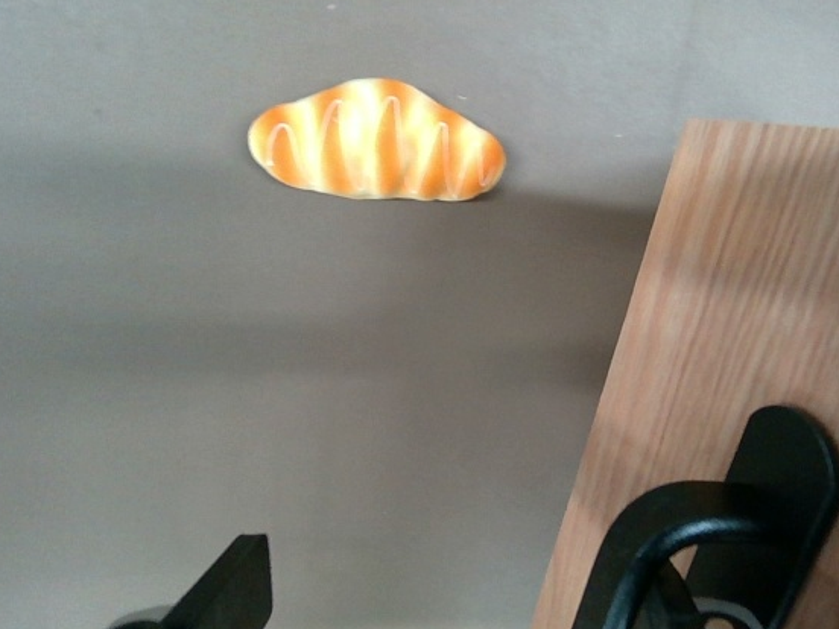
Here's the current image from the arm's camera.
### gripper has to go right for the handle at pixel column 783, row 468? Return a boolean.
true

